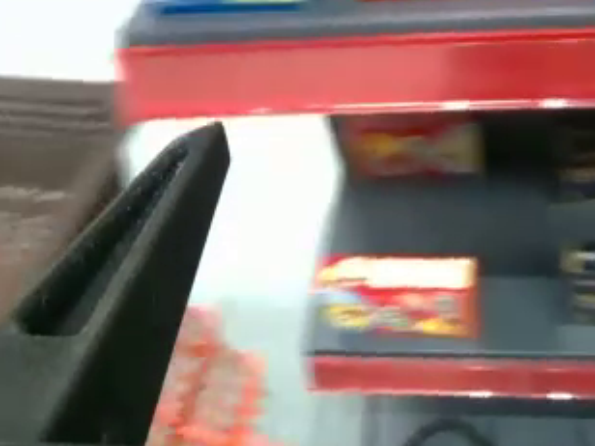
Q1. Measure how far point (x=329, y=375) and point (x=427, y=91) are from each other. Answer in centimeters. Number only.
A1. 54.1

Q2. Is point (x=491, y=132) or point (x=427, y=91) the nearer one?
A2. point (x=427, y=91)

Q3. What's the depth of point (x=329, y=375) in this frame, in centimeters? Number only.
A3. 79.9

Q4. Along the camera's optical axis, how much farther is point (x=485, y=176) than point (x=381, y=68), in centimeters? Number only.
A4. 49.8

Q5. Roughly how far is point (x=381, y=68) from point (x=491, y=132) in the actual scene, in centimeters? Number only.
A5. 54.6

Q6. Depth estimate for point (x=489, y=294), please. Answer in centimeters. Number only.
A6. 74.1

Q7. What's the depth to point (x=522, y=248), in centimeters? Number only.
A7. 74.8

